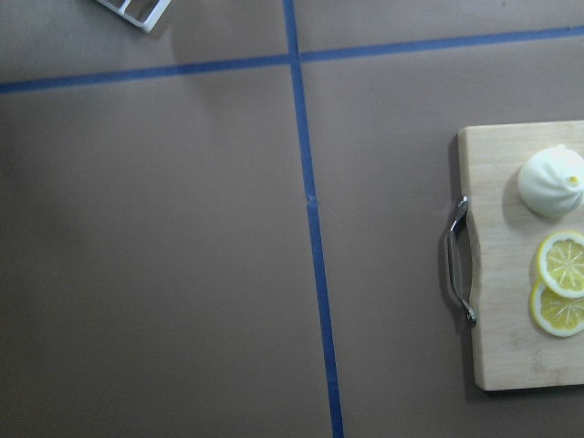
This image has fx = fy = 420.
[request] Check whether the distance from the camera to the spot at (159, 284) exceeds 0.9 m.
[reply] No
[request] How much distance separates the camera from the spot at (293, 42)?
[reply] Measured from the camera, the spot at (293, 42) is 0.396 m away.
[request] how far away is the spot at (501, 261) from the camera in this shot
[reply] Along the camera's viewing axis, the spot at (501, 261) is 0.378 m out.
[request] What distance separates the spot at (283, 56) from the camera?
[reply] The estimated depth of the spot at (283, 56) from the camera is 0.395 m.
[request] Range to the spot at (224, 263)?
[reply] From where the picture was taken, the spot at (224, 263) is about 0.388 m away.
[request] How far back from the lens is the spot at (349, 172)?
[reply] The distance between the lens and the spot at (349, 172) is 0.393 m.
[request] Depth to the spot at (97, 186), please.
[reply] The spot at (97, 186) has a depth from the camera of 0.388 m.
